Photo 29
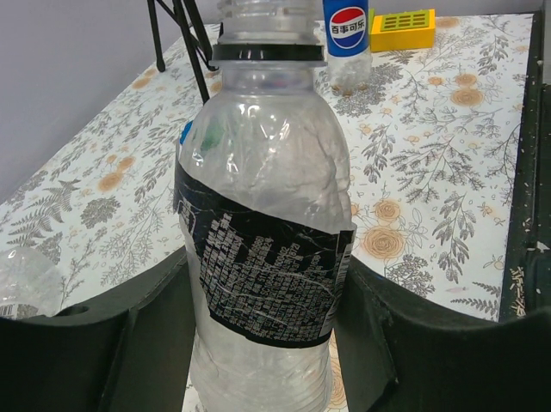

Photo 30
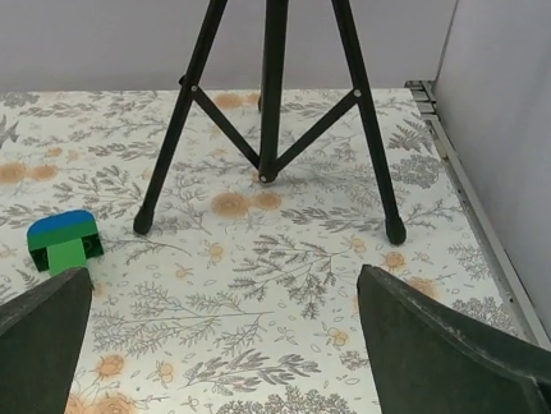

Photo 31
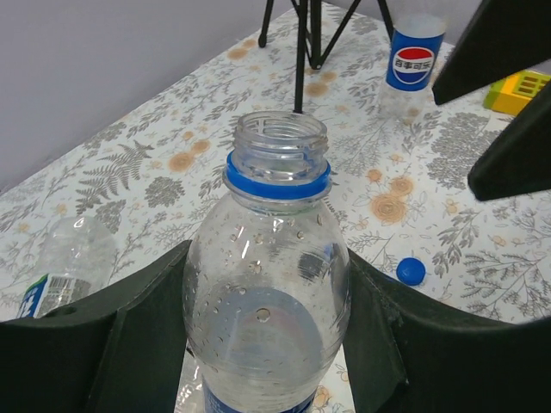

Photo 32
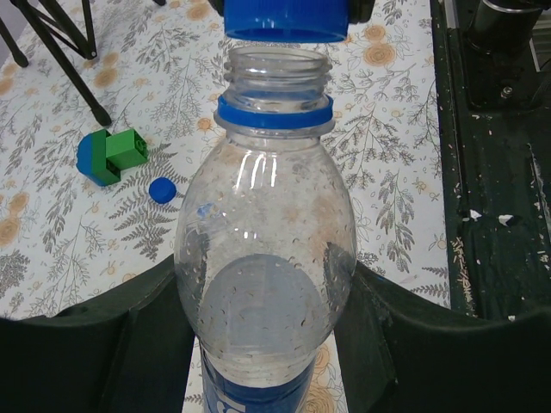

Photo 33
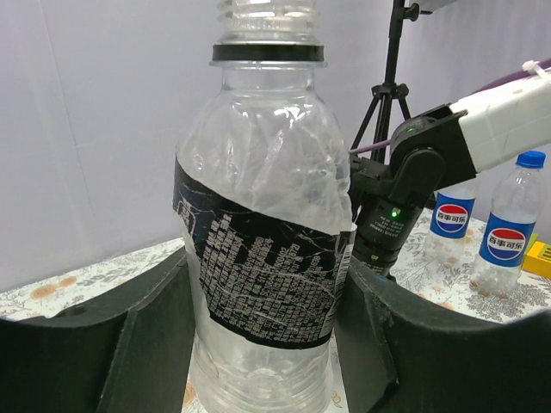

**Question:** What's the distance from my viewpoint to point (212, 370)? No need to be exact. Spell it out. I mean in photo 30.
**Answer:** Sixteen inches.

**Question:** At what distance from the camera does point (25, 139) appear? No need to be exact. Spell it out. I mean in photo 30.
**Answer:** Twenty-four inches.

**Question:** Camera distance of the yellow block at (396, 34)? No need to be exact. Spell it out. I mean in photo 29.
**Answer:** Twenty-one inches.

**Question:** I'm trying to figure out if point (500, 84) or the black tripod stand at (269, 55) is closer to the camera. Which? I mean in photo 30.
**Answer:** The black tripod stand at (269, 55).

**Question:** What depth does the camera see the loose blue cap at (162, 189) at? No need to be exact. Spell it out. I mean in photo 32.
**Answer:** Sixteen inches.

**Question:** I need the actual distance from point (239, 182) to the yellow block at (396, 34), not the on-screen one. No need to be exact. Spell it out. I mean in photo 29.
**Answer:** Twenty-three inches.

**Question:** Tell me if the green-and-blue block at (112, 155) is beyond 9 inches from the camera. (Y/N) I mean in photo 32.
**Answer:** Y.

